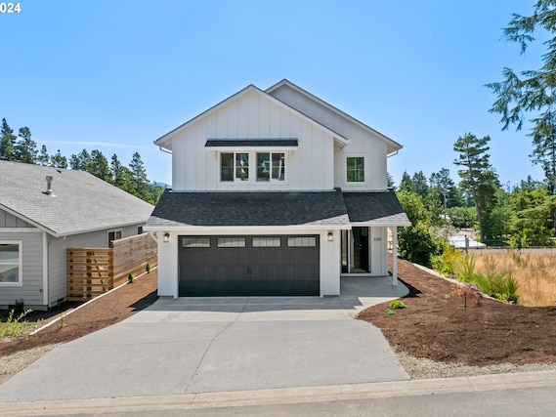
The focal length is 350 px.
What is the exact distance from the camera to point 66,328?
29.7ft

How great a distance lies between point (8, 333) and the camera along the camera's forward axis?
8.95 meters

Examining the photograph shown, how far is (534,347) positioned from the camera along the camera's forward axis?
6.40 meters

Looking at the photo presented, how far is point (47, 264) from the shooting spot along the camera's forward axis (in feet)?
40.0

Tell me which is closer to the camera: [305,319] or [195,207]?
[305,319]

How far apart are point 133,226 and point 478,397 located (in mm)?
18787

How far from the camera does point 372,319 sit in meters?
8.87

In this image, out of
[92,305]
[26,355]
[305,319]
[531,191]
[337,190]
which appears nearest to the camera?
[26,355]

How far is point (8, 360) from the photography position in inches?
270

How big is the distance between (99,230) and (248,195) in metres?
7.40

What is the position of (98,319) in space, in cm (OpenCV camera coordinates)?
(-496, 308, 992)

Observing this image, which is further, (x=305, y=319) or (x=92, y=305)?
(x=92, y=305)

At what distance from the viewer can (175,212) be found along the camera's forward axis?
12.8m

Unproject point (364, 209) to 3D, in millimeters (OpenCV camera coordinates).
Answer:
(3511, 34, 14088)

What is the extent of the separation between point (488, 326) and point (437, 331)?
1.16 metres

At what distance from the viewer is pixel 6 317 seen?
11.5 metres

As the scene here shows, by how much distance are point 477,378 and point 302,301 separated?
6.54 meters

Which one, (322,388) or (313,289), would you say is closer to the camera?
(322,388)

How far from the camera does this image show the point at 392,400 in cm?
497

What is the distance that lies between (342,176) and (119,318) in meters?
10.5

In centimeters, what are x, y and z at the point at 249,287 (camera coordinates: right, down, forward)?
(-97, 274, 1228)

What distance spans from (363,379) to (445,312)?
4.45m

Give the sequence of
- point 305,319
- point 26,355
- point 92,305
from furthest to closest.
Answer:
point 92,305 → point 305,319 → point 26,355
